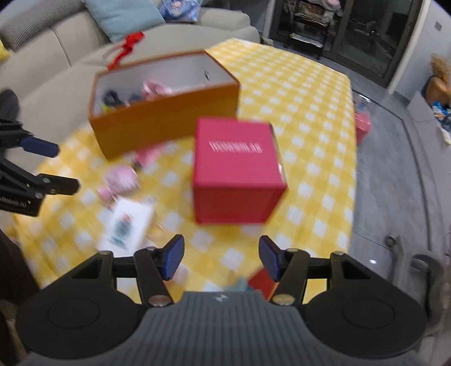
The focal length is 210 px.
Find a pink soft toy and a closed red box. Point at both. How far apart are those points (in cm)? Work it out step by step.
Pink soft toy: pixel (121, 177), depth ~ 32.7 cm
Closed red box: pixel (237, 169), depth ~ 24.7 cm
Gap in the image plane ~ 18.7 cm
Depth gap = 32.7 - 24.7 = 8.0 cm
Total distance = sqrt(gap in the image plane**2 + depth gap**2) = sqrt(18.7**2 + 8.0**2) = 20.3 cm
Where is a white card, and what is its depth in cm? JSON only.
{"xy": [127, 225], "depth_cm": 29.3}
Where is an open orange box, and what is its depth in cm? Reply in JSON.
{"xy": [166, 121], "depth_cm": 36.7}
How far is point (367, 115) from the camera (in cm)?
94.7
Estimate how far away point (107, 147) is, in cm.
35.1
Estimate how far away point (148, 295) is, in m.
0.062
